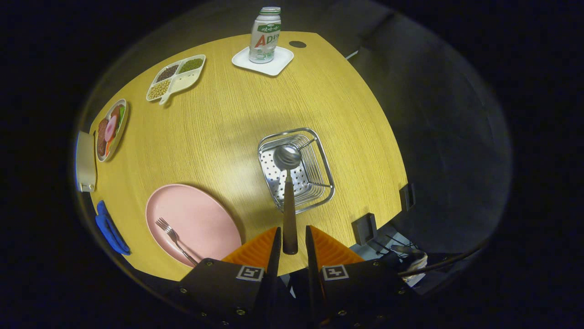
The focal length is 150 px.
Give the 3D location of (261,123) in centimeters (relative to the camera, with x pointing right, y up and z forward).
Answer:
(-6.6, 9.4, 26.3)

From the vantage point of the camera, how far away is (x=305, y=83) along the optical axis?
0.968 ft

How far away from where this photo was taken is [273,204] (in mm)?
255

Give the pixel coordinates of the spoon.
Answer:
(289,192)

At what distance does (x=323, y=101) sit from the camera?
0.30 meters

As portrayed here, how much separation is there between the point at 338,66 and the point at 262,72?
0.786 feet

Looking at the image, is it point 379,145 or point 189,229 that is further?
point 379,145

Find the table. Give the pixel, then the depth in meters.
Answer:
[273, 100], 0.273 meters

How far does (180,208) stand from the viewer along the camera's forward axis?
7.77 inches

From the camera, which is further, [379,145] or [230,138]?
[379,145]

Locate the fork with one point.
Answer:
(174, 238)

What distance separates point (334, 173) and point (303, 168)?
0.213 feet

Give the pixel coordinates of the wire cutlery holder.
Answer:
[296, 169]

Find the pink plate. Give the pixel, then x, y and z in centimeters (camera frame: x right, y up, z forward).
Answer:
(193, 221), at (-19.0, -11.7, 20.3)

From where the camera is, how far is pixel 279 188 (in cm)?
25.4

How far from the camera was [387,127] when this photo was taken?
343 millimetres

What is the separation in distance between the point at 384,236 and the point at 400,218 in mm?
440

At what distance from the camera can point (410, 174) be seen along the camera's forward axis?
2.060 feet

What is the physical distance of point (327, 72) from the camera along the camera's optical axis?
31.6 cm

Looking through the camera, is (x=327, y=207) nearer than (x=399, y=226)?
Yes

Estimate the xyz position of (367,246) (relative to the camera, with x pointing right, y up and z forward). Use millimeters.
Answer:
(767, -985, 1212)

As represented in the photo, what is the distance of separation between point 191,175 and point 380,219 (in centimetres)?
43.8
